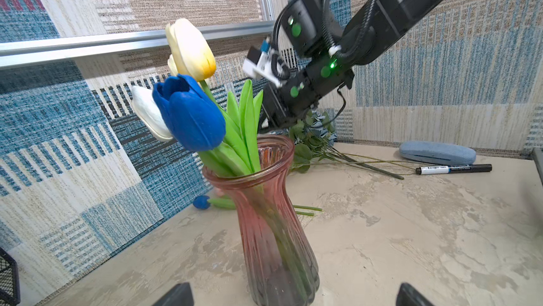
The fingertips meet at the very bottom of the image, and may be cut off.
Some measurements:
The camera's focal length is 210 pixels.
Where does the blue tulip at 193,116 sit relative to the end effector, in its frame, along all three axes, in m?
0.057 m to the left, 0.059 m up, 0.066 m forward
